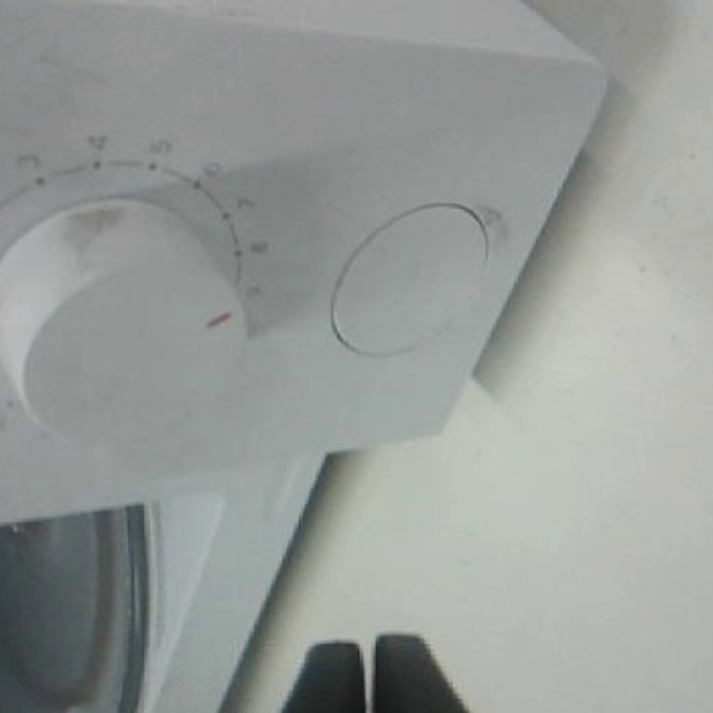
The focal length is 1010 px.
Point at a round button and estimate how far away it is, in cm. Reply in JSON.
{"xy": [409, 279], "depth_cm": 17.5}
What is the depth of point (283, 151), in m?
0.147
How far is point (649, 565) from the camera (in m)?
0.201
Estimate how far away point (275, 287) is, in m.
0.163
